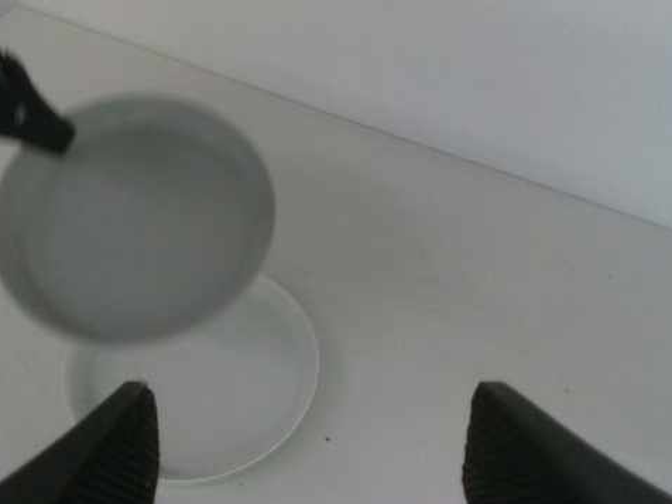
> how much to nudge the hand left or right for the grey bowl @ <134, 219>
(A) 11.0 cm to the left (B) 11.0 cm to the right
A
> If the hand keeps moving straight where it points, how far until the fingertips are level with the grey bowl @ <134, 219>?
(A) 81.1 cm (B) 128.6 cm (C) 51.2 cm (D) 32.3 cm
D
